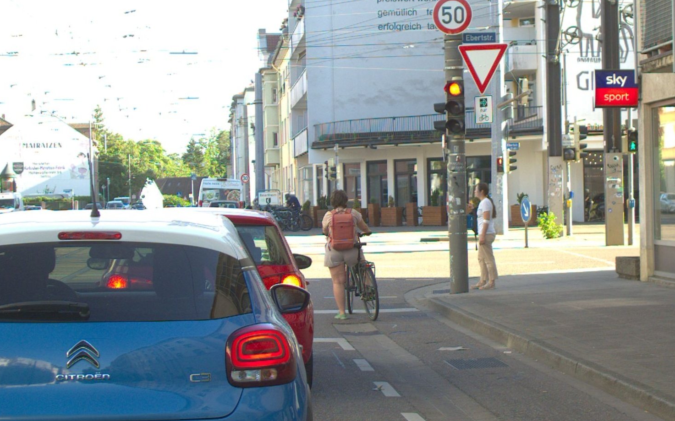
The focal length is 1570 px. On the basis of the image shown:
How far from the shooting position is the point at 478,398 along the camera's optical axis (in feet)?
40.3

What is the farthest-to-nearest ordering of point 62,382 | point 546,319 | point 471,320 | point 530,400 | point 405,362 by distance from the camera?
point 471,320 > point 546,319 > point 405,362 > point 530,400 > point 62,382

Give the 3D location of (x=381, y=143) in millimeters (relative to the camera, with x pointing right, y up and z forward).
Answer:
(1965, 2960, 69511)

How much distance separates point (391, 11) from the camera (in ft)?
243

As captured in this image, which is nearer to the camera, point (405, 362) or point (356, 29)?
point (405, 362)

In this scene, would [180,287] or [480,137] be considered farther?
[480,137]

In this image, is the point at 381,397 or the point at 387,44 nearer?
the point at 381,397

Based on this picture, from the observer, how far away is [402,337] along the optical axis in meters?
18.0

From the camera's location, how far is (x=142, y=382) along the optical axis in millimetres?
5575

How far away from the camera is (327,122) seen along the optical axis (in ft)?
243

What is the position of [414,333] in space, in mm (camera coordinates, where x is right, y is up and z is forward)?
(910, -1433, 18448)

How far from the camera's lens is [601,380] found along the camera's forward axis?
1264cm

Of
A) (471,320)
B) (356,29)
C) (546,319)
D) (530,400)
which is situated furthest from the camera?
(356,29)

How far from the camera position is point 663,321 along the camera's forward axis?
16.7m

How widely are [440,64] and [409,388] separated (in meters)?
61.9

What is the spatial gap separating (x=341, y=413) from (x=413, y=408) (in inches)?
23.5

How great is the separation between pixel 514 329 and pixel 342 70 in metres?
57.9

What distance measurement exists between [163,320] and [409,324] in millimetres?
13989

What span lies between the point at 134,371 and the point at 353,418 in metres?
5.64

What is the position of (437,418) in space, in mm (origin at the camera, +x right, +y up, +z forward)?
(713, -1479, 11196)

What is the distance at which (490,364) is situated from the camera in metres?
14.7

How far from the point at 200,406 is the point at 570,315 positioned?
12.7 m

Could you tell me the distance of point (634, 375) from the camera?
12310 mm
